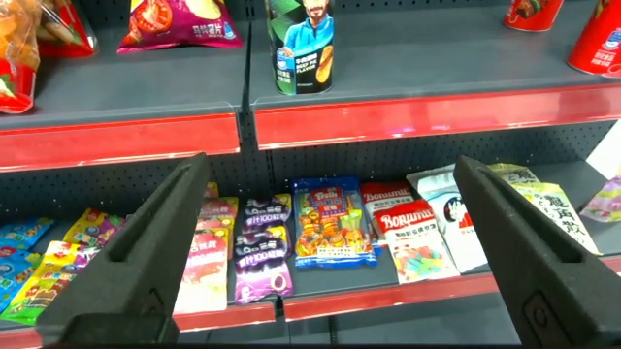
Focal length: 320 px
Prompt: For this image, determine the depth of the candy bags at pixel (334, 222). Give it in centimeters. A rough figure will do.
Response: Roughly 68 centimeters.

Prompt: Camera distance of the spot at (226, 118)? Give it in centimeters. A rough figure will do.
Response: Roughly 31 centimeters.

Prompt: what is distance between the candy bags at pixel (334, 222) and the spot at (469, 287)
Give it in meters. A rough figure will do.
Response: Roughly 0.30 meters.

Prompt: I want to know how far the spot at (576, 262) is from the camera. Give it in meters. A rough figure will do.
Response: Roughly 0.08 meters.

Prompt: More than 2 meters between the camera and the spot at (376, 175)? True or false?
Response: False.

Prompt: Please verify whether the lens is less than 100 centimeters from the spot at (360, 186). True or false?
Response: True.

